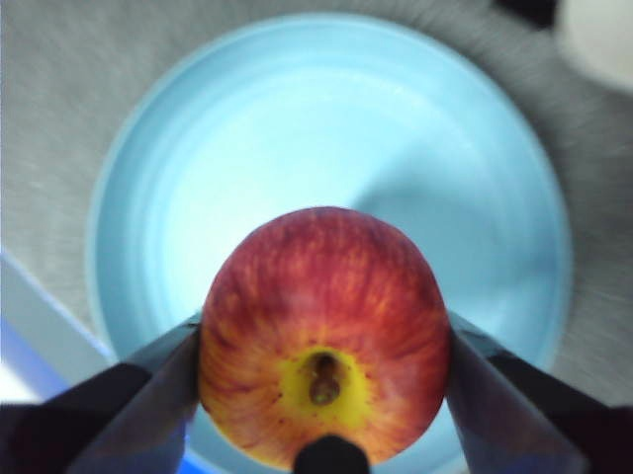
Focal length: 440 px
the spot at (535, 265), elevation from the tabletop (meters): 0.021
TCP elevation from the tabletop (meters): 0.079
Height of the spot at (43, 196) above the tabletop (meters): 0.000
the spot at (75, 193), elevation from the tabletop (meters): 0.000
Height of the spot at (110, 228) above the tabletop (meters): 0.021
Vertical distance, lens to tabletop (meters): 0.210
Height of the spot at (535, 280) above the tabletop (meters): 0.020
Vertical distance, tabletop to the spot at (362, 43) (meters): 0.020
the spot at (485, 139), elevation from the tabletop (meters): 0.019
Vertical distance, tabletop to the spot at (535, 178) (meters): 0.027
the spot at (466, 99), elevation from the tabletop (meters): 0.021
